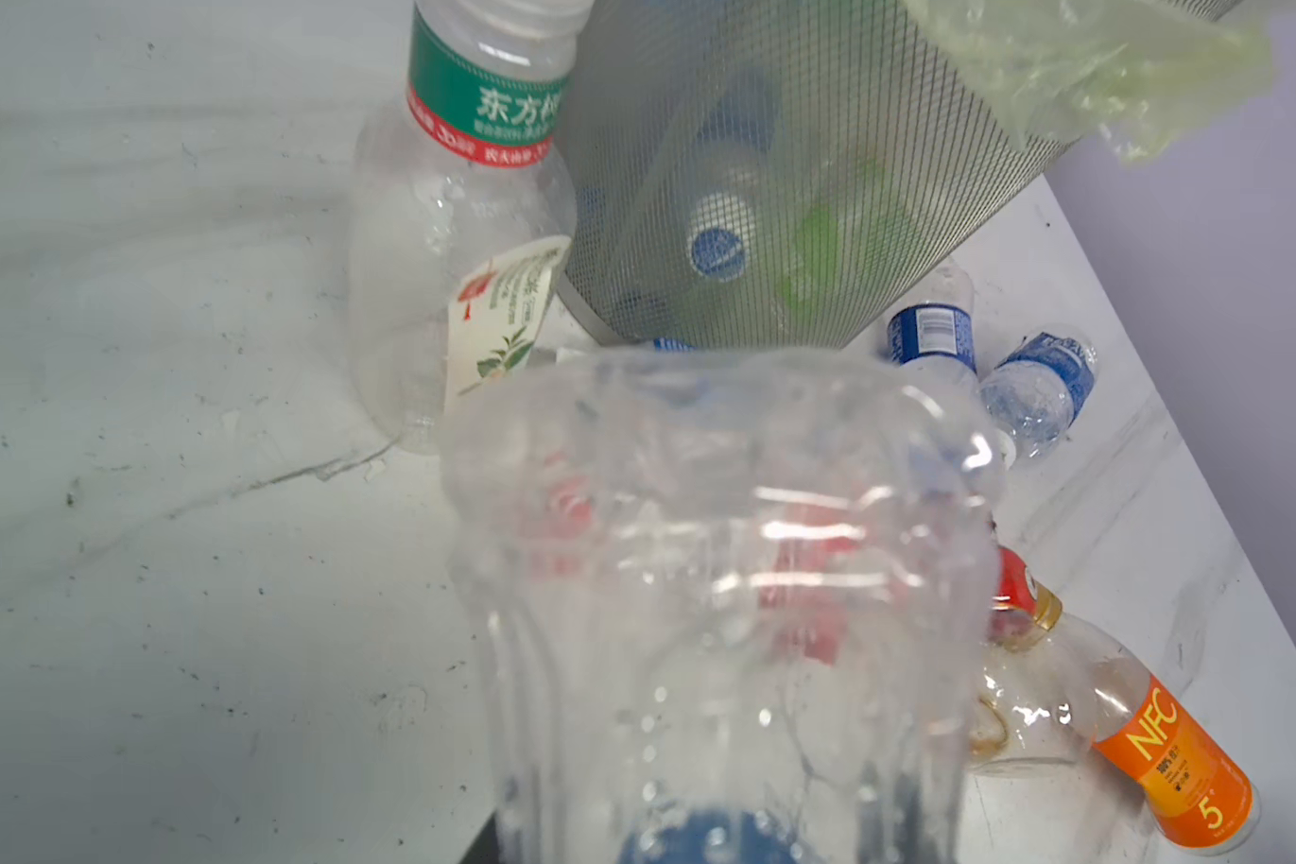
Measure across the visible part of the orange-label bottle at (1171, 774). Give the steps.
True size: about 4.9 cm
Endpoints: (1147, 797), (1212, 739)
Apparent size = sqrt((1212 - 1147)^2 + (797 - 739)^2) = 87 px
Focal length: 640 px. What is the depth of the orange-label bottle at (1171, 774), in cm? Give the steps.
Distance from the camera = focal length * true size / apparent size = 640 * 4.9 / 87 = 36.0 cm
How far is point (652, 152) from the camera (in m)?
0.261
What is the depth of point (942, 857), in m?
0.070
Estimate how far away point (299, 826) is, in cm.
21.3
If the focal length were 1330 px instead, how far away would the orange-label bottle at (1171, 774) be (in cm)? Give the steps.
Distance from the camera = focal length * true size / apparent size = 1330 * 4.9 / 87 = 74.9 cm
